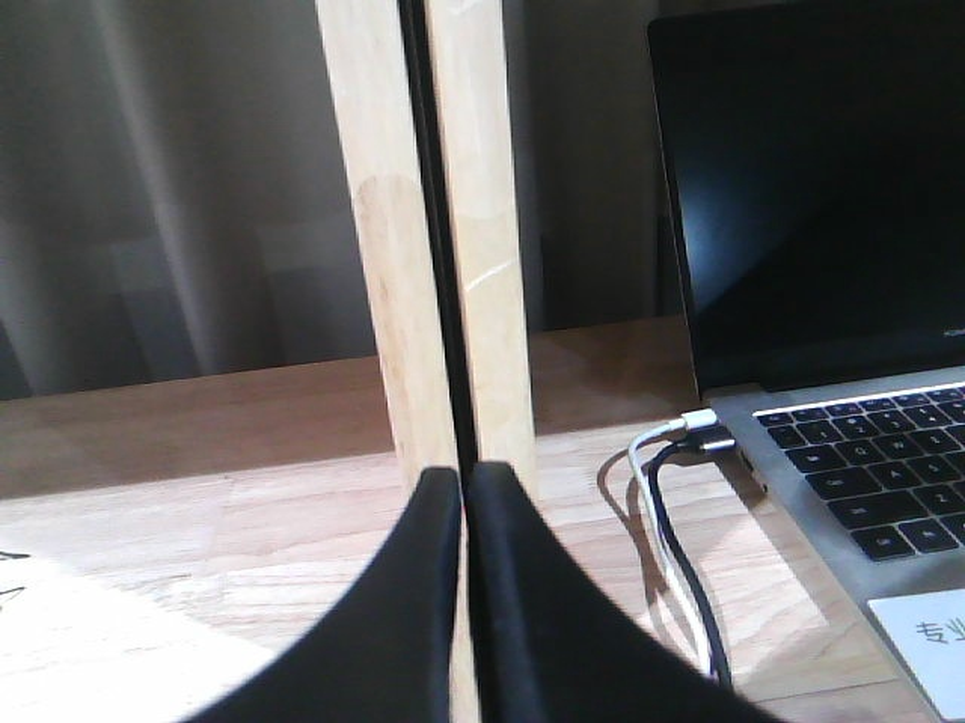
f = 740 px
[request] teleop check: sideways distance from claw to the laptop near (814,183), in centimeters? A rough figure will do. Use signs: + is right.
[reply] +20
[request] What's the approach-axis offset to the laptop near (814,183) from the fingertips, in centimeters? A rough figure will do.
[reply] 32
